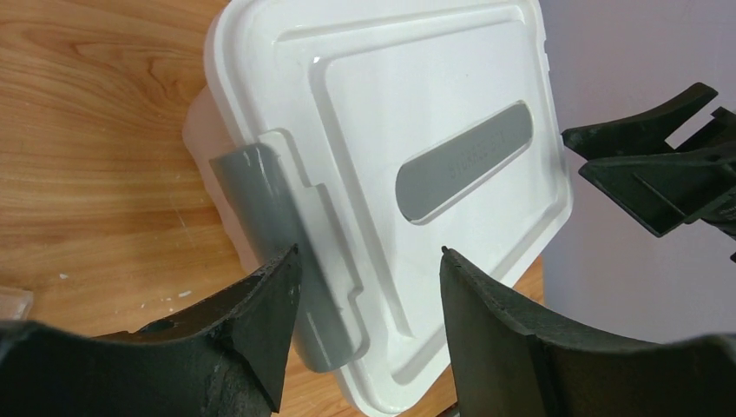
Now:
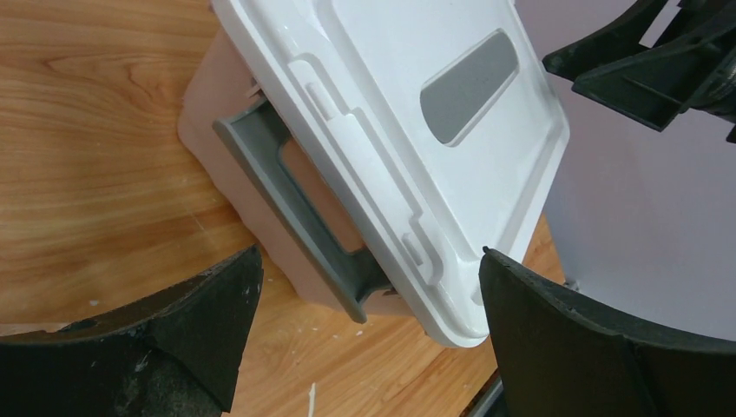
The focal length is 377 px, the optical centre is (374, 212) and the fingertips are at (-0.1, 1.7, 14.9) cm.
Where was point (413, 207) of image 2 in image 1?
[355, 281]
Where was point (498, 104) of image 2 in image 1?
[492, 180]
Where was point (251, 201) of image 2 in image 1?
[231, 212]
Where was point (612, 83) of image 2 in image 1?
[620, 177]
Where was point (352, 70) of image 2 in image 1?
[328, 144]
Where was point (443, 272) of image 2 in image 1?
[369, 349]
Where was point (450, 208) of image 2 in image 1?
[397, 287]
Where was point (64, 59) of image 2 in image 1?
[92, 44]
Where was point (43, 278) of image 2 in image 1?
[21, 246]
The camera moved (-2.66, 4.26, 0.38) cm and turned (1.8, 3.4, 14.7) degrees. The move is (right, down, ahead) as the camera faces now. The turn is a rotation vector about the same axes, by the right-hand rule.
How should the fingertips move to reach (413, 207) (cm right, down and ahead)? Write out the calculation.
In image 1: (355, 281)
Lens distortion: small
Corrected for the turn = (355, 281) rotated by (-1.8, -3.4, -14.7) degrees = (352, 299)
Parallax in y = 299 - 207 = 92 px
Pixels from centre = 299 - 212 = 87 px
Depth = (focal length × move down - pixels from centre × move ahead) / parallax = (377 × 4.26 - 87 × 0.38) / 92 = (1606.02 - 33.06) / 92 = 1572.96 / 92 = 17.1 cm
Right of the camera = (x - centre x) × depth / focal length = (413 - 374) × 17.1 / 377 = 1.8 cm
Down from the camera = (y - centre y) × depth / focal length = (207 - 212) × 17.1 / 377 = -0.2 cm
From the fingertips = (right, down, depth) - fingertips = (1.8, -0.2, 17.1) - (-0.1, 1.7, 14.9) = (1.9, -1.9, 2.2) cm
Between the fingers? no
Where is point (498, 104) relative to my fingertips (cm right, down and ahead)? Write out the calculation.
In image 1: (492, 180)
Lens distortion: small
Corrected for the turn = (492, 180) rotated by (-1.8, -3.4, -14.7) degrees = (458, 167)
Parallax in y = 167 - 104 = 63 px
Pixels from centre = 167 - 212 = -45 px
Depth = (focal length × move down - pixels from centre × move ahead) / parallax = (377 × 4.26 - (-45) × 0.38) / 63 = (1606.02 - (-17.1)) / 63 = 1623.12 / 63 = 25.8 cm
Right of the camera = (x - centre x) × depth / focal length = (498 - 374) × 25.8 / 377 = 8.5 cm
Down from the camera = (y - centre y) × depth / focal length = (104 - 212) × 25.8 / 377 = -7.4 cm
From the fingertips = (right, down, depth) - fingertips = (8.5, -7.4, 25.8) - (-0.1, 1.7, 14.9) = (8.6, -9.1, 10.9) cm
Between the fingers? no
